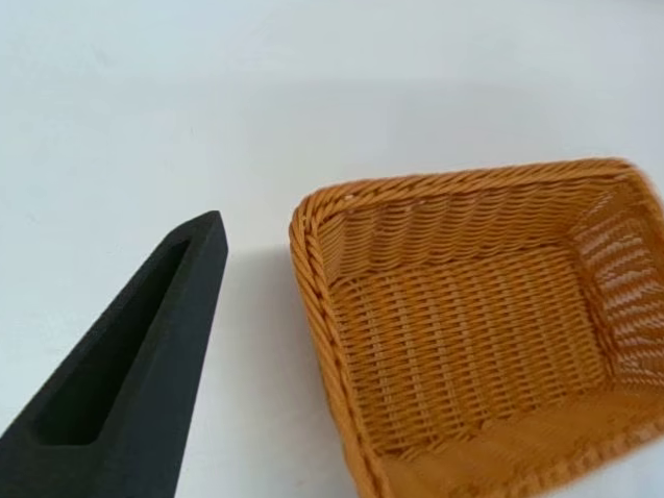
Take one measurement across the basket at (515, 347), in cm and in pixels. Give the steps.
Real span ~ 19.9 cm
Opposite edges: (454, 173), (558, 485)
Apparent span = sqrt((558 - 454)**2 + (485 - 173)**2) = 329 px
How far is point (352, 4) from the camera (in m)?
0.570
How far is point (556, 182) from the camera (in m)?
0.474
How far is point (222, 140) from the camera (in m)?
0.471
